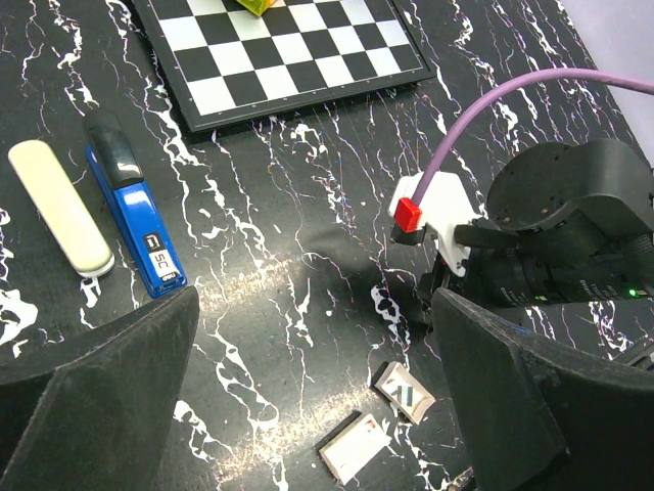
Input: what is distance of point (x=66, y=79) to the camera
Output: around 14 inches
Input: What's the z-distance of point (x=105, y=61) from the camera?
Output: around 15 inches
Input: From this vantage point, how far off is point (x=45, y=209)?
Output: around 11 inches
